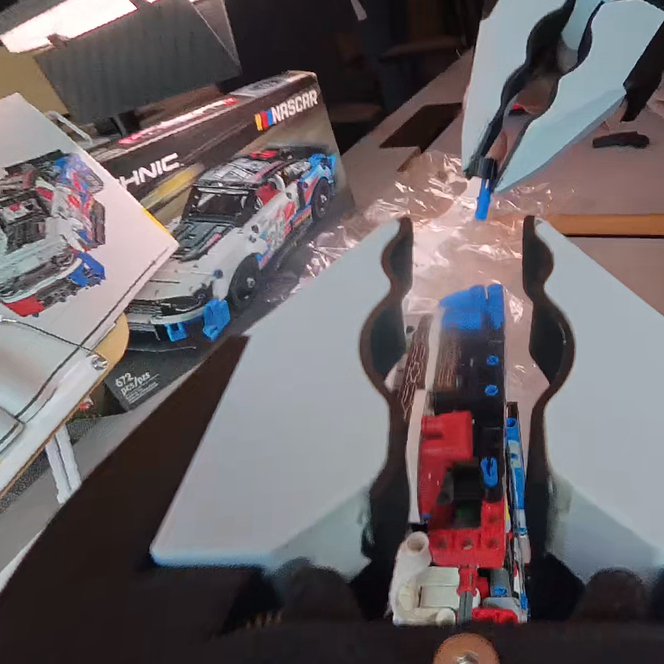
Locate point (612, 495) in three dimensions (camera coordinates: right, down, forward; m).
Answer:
(0.034, 0.020, 0.066)

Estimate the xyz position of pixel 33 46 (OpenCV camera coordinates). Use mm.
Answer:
(-261, -268, 589)

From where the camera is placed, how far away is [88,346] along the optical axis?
1.703ft

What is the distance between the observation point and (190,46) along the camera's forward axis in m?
0.485

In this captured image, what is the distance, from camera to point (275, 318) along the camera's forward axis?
104 mm

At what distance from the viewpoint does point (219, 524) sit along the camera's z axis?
0.074 m

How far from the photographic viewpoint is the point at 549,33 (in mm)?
215

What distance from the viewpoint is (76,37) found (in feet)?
1.791

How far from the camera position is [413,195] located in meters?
0.789

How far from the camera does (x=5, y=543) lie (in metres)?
0.635

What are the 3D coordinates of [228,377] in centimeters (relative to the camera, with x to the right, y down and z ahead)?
(-1.4, 0.6, 9.4)

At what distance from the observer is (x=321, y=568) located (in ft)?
0.220
